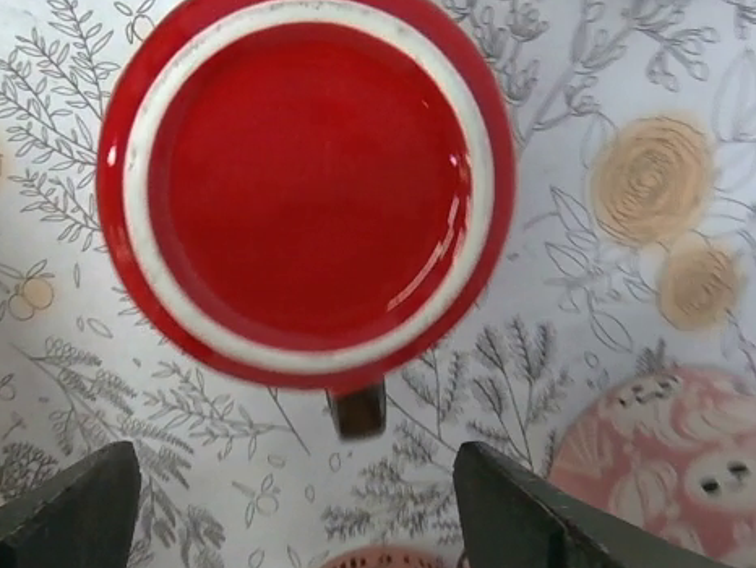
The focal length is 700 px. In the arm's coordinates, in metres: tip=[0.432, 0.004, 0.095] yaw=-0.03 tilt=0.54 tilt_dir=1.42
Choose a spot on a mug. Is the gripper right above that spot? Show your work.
Mug: at (309, 159)
Where the gripper would land: (278, 337)
Gap right in the image ≈ 0.003 m
Gap up in the image ≈ 0.060 m
Image right, in the arm's axes = (cos(yaw), sin(yaw)) = (cos(-0.03), sin(-0.03)) = (1.000, -0.030)
Image up, in the arm's axes = (-sin(yaw), cos(yaw)) = (0.030, 1.000)
Move = gap right · image right + gap up · image up = 0.003 · (1.000, -0.030) + 0.060 · (0.030, 1.000) = (0.005, 0.060) m
Target = tip + move = (0.432, 0.004) + (0.005, 0.060) = (0.437, 0.064) m
Distance to move = √(0.005² + 0.060²) = 0.060 m
Lined up (within 0.02 m)? 0.060 ≥ 0.02, so no
